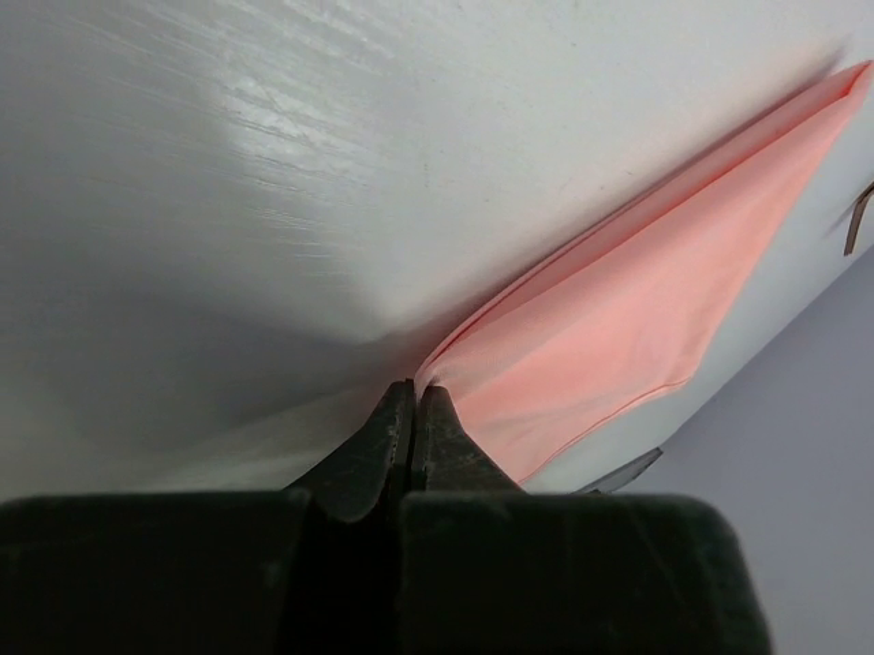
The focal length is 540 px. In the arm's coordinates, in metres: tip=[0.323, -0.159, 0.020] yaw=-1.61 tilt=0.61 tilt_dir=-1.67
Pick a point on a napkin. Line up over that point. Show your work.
Napkin: at (615, 343)
Spot straight below the gripper: (418, 392)
Gap right in the picture ≈ 0.110 m
Gap up in the picture ≈ -0.071 m, after correcting for the viewing angle (in raw pixels, the point is above the landing spot)
Picture right, in the arm's axes = (cos(yaw), sin(yaw)) = (cos(-1.61), sin(-1.61)) = (-0.039, -0.999)
Picture up, in the arm's axes = (-sin(yaw), cos(yaw)) = (0.999, -0.039)
Move = gap right × picture right + gap up × picture up = 0.110 × (-0.039, -0.999) + (-0.071) × (0.999, -0.039) = (-0.075, -0.107) m
New position = tip + move = (0.323, -0.159) + (-0.075, -0.107) = (0.248, -0.266) m
Distance to move = √((-0.075)² + (-0.107)²) = 0.131 m
Already lined up (within 0.02 m)? 0.131 ≥ 0.02, so no
